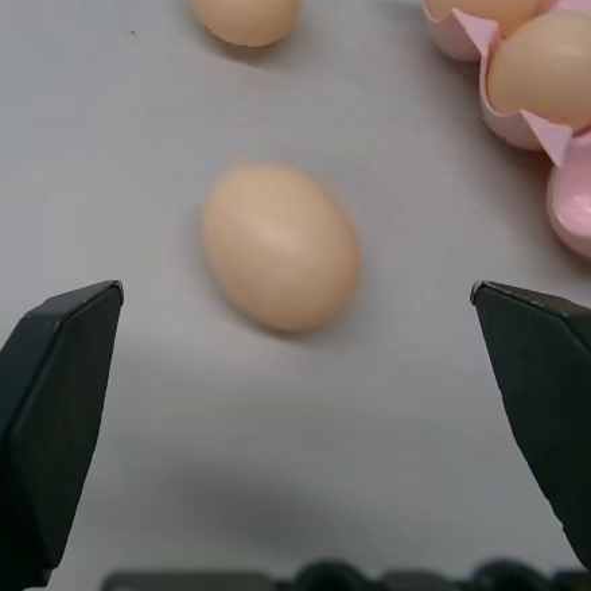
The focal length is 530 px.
[INFO] width of the egg located at column 282, row 248: 1.9 inches
[INFO] the egg located at column 282, row 248 depth from viewpoint: 5.1 inches
